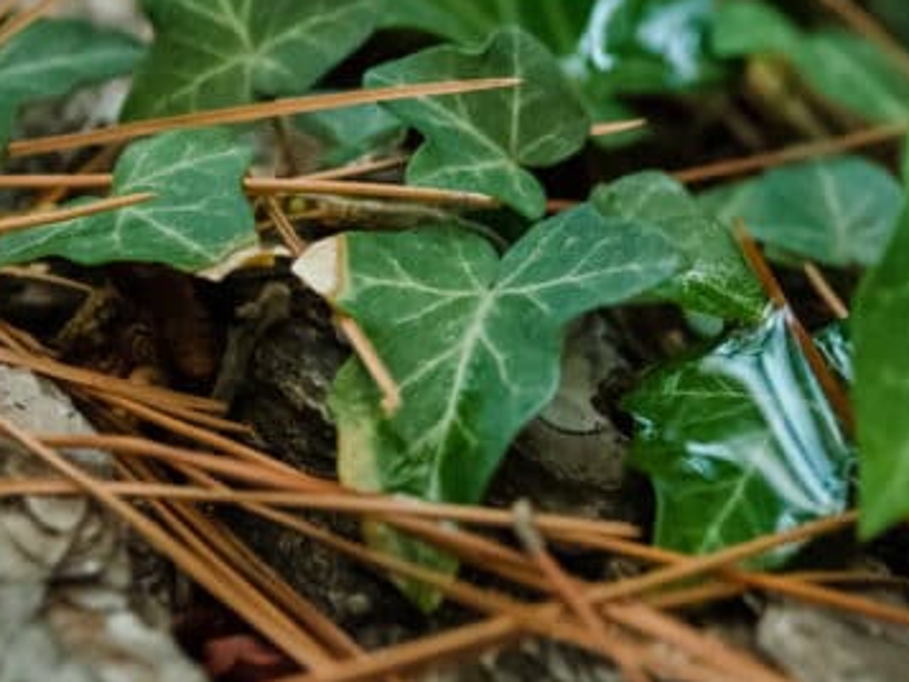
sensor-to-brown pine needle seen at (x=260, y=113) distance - 199 millimeters
